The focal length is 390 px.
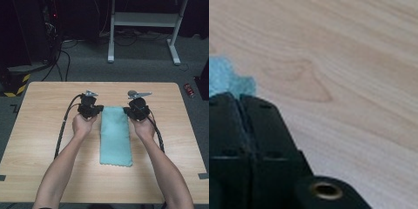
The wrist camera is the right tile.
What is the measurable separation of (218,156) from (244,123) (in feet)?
0.062

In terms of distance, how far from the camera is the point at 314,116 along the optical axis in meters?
0.202

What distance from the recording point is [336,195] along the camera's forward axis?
75mm

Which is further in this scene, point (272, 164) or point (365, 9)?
point (365, 9)

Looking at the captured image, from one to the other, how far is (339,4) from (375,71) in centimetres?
4.9

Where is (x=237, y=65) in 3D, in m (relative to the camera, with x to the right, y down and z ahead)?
(-0.041, -0.021, 0.208)

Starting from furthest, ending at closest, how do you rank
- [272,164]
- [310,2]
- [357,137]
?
[310,2], [357,137], [272,164]

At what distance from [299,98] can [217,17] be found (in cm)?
7.1

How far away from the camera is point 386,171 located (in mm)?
193

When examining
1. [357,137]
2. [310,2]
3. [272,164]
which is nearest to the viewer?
[272,164]

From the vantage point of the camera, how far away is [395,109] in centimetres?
21.2

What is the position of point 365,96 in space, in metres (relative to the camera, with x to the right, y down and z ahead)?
(0.024, -0.004, 0.213)

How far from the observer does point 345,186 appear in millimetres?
78

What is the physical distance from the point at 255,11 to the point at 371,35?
0.067 m

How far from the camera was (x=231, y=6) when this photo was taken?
0.231 m

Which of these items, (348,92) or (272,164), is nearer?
(272,164)

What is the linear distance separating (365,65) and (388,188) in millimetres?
68

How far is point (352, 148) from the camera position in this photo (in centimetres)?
19.6

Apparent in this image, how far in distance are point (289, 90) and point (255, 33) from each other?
0.042 m

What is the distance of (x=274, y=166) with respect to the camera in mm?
78

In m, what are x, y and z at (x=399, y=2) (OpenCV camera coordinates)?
(0.047, -0.059, 0.252)

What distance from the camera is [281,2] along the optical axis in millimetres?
238
